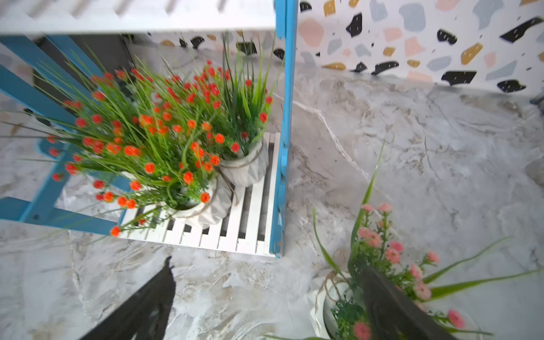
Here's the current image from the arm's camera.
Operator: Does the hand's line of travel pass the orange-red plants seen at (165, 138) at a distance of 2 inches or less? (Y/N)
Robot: N
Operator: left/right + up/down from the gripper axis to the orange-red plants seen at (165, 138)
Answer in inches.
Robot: Left by 4 inches and up by 1 inch
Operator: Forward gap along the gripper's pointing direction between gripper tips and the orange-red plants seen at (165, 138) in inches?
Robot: Around 5 inches
